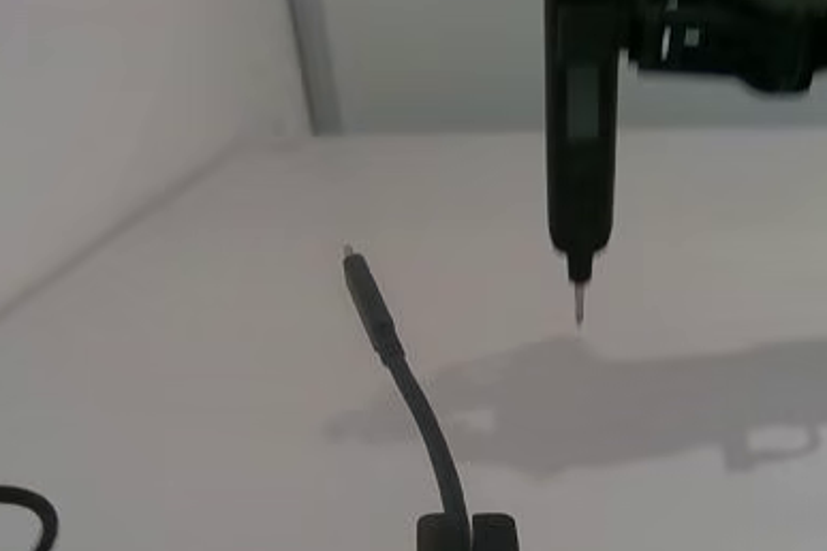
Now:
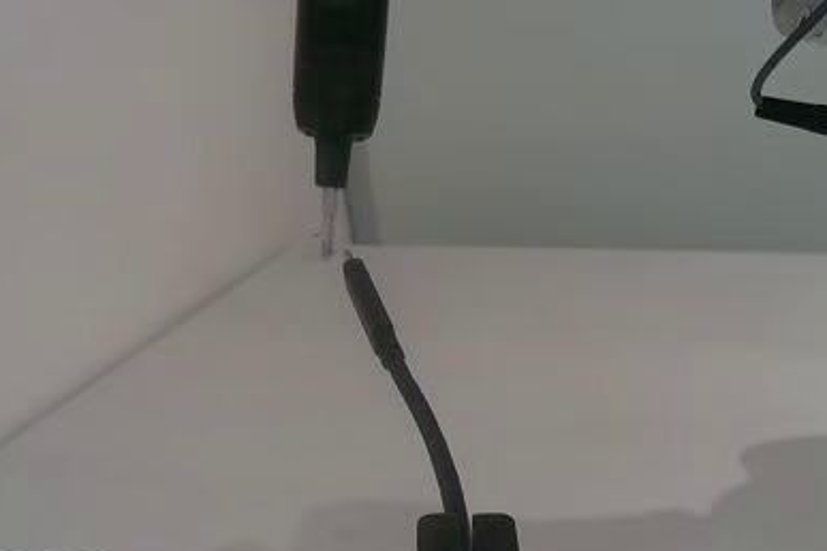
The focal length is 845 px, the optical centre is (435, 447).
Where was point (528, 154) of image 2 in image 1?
[500, 28]
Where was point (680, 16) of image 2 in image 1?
out of view
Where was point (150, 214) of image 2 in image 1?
[89, 95]
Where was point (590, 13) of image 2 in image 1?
out of view
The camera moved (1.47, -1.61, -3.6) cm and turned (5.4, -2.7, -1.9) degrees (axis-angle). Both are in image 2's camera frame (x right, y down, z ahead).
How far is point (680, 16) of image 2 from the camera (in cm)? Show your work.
Same point in image 1: out of view, so can't triangulate
Estimated depth ≈ 70.1 cm
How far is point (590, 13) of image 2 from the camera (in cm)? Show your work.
Same point in image 1: out of view, so can't triangulate
Estimated depth ≈ 72.8 cm
